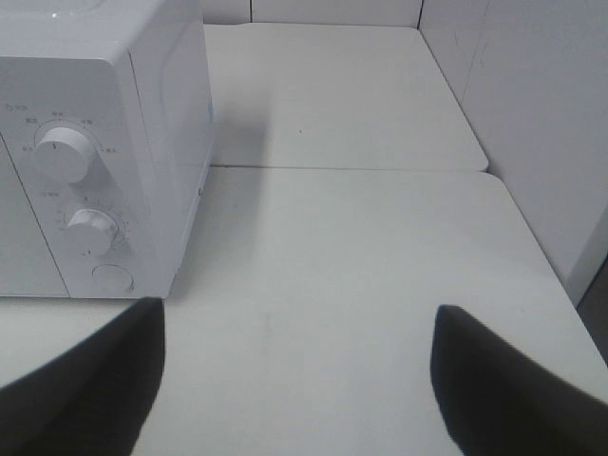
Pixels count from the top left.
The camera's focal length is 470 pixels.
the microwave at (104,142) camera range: 35 cm
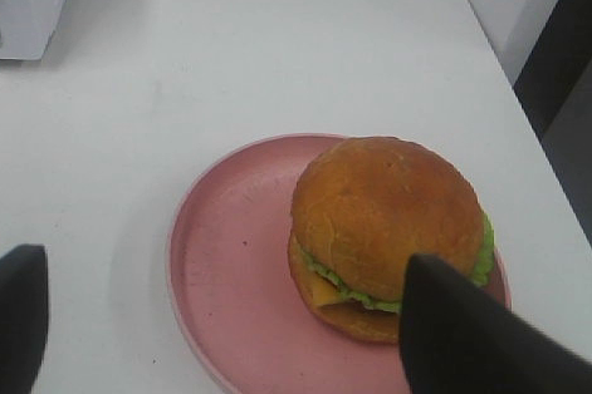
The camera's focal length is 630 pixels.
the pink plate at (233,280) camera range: 39 cm
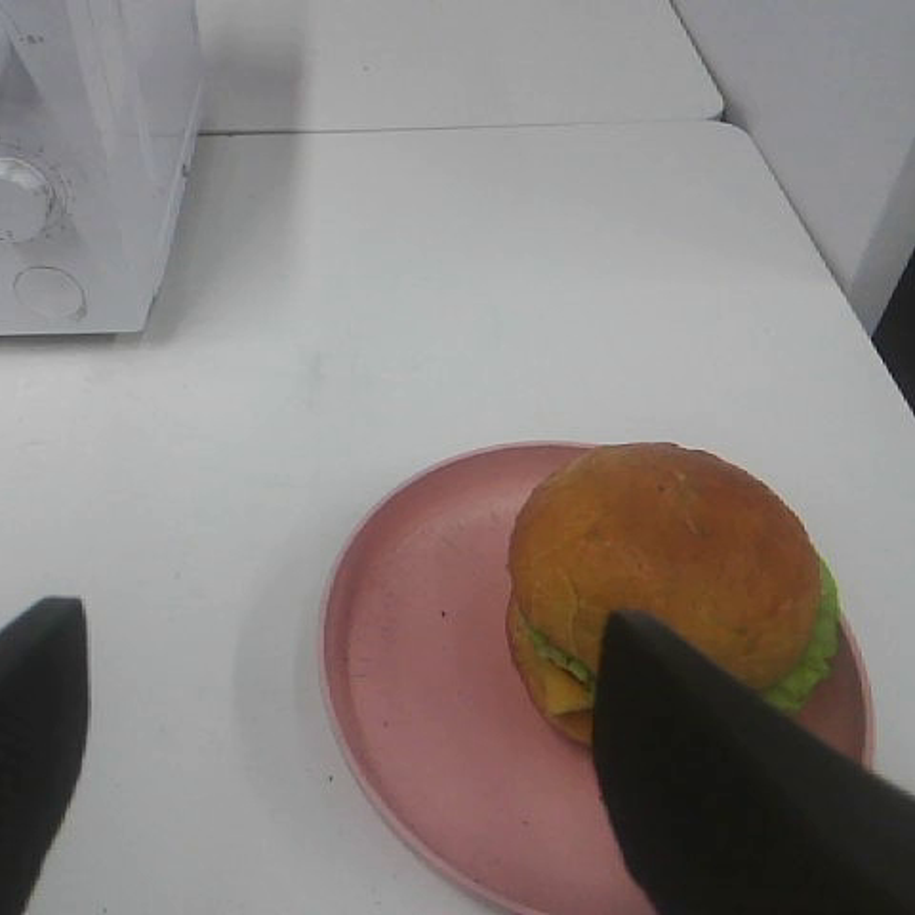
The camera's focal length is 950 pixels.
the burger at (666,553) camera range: 29 cm
